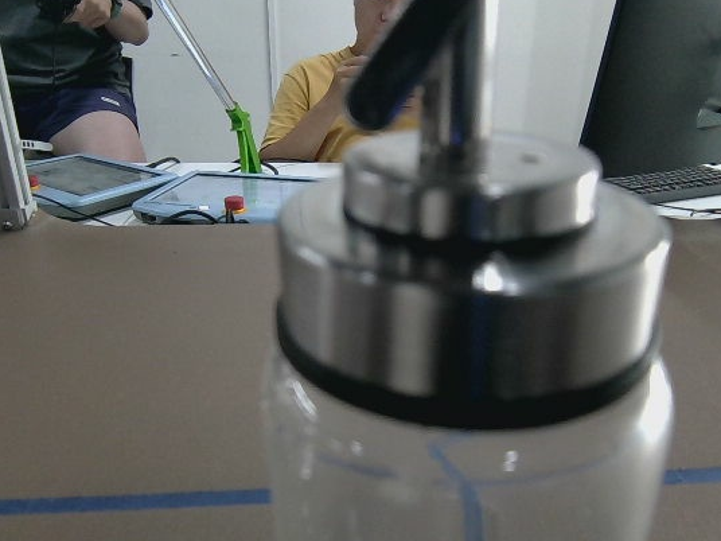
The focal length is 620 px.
In this picture, how far from the camera is point (x=414, y=16)? Tell me briefly. -> The camera is 24.0 cm from point (x=414, y=16).
In this picture, how far from the camera is point (x=706, y=482)? Tell me briefly. -> The camera is 31.1 cm from point (x=706, y=482).
In this picture, how far from the camera is point (x=439, y=39)? Tell me briefly. -> The camera is 24.2 cm from point (x=439, y=39).
In this picture, how far from the camera is point (x=63, y=168)? Tell me briefly. -> The camera is 115.4 cm from point (x=63, y=168).
In this picture, how far from the camera is point (x=82, y=38)? Tell me briefly. -> The camera is 155.1 cm from point (x=82, y=38).
In this picture, how far from the camera is point (x=373, y=256)? Tell me briefly. -> The camera is 25.8 cm from point (x=373, y=256).
